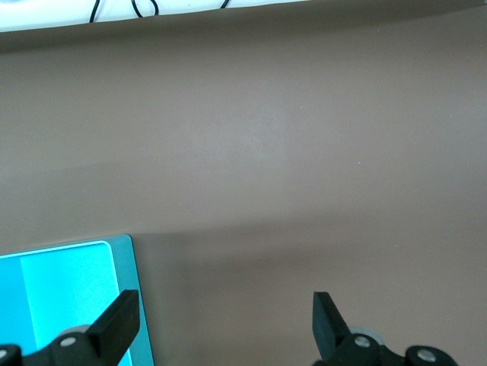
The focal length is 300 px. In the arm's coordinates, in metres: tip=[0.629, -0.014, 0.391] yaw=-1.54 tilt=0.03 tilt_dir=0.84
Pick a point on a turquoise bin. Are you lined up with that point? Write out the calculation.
Turquoise bin: at (122, 260)
Going straight down, the gripper lands at: (245, 204)
Offset right in the picture ≈ -0.209 m
Offset up in the picture ≈ -0.083 m
Picture right, in the arm's axes = (cos(yaw), sin(yaw)) = (cos(-1.54), sin(-1.54)) = (0.031, -1.000)
Picture up, in the arm's axes = (-sin(yaw), cos(yaw)) = (1.000, 0.031)
Move = offset right × picture right + offset up × picture up = -0.209 × (0.031, -1.000) + (-0.083) × (1.000, 0.031) = (-0.089, 0.206) m
Target = tip + move = (0.629, -0.014) + (-0.089, 0.206) = (0.540, 0.192) m
Length of the move = √((-0.089)² + 0.206²) = 0.224 m
Lined up (within 0.02 m)? 0.224 ≥ 0.02, so no
